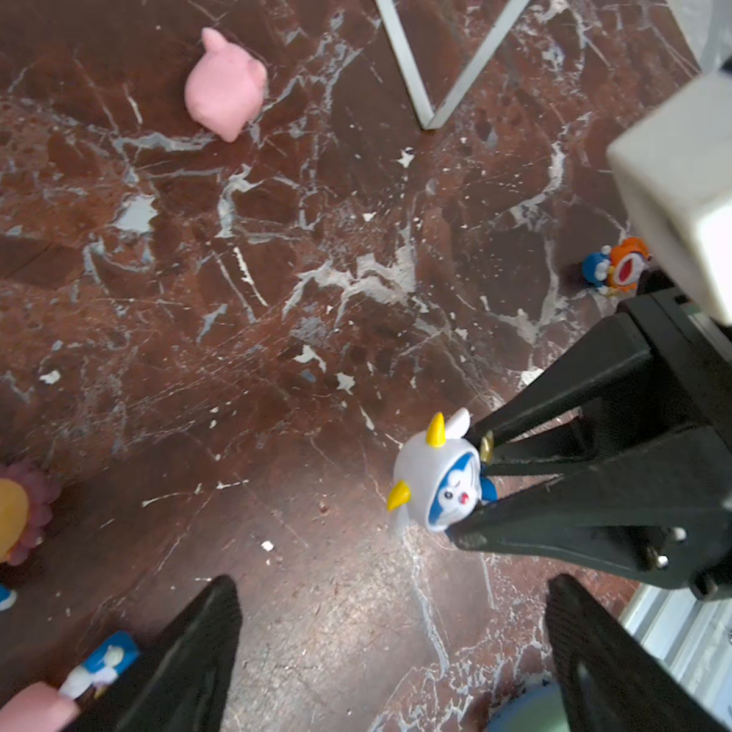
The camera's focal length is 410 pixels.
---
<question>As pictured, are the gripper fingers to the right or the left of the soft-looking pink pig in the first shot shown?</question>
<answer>right</answer>
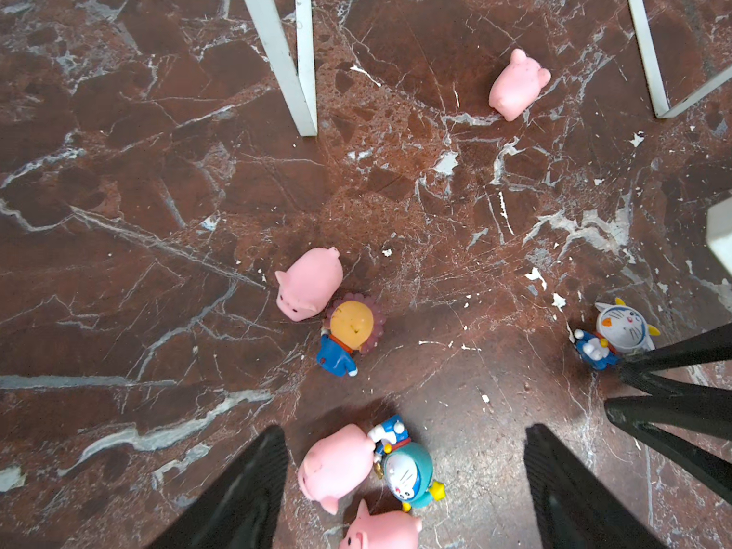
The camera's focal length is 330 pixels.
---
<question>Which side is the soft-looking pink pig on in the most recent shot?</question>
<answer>right</answer>
